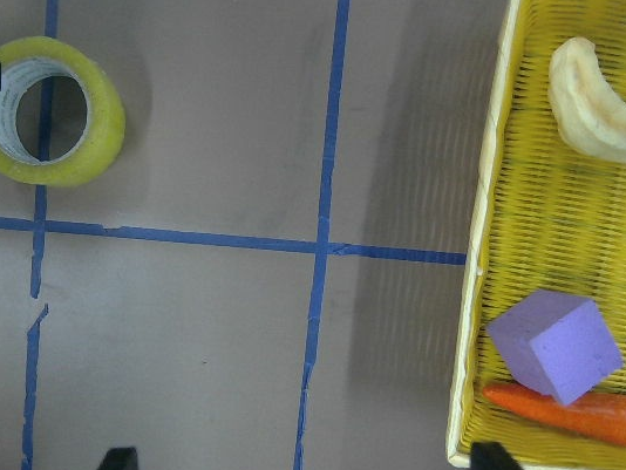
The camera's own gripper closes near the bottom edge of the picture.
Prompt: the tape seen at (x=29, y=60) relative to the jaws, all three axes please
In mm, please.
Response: 189 to the left, 181 up and 278 forward

